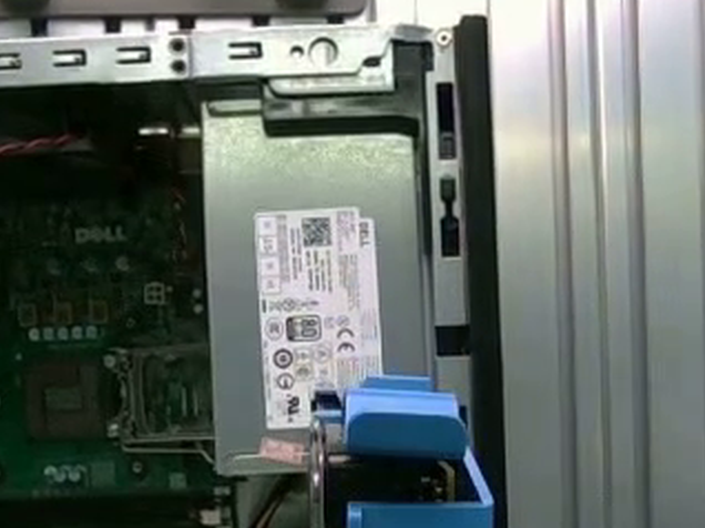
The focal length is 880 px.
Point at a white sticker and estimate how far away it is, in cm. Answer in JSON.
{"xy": [320, 327], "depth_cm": 31.4}
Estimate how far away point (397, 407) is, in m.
0.13
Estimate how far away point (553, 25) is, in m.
0.47
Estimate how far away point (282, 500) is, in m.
0.46
